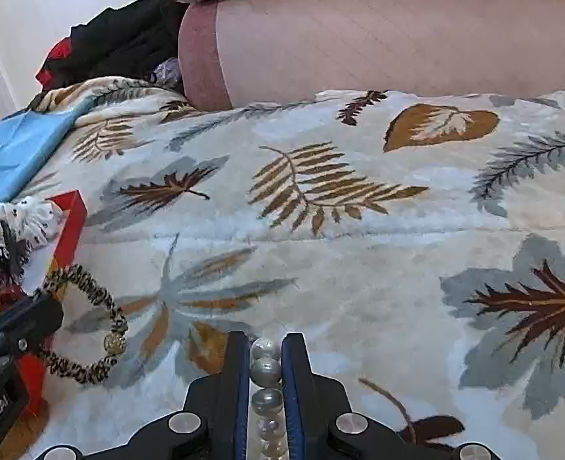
depth excess of the spot at pixel (370,148) over the spot at pixel (81,361) = 0.160m
camera range to the spot at pixel (190,247) = 0.330m
depth reading for the spot at pixel (304,98) = 0.608m
camera depth of the spot at pixel (459,258) = 0.271m
sensor-to-spot at pixel (411,83) distance = 0.549m
the spot at pixel (292,267) depth value = 0.295m
the spot at pixel (190,247) ↔ the spot at pixel (370,148) distance = 0.210m
direct distance the spot at pixel (304,98)–the spot at pixel (411,83) = 0.168m
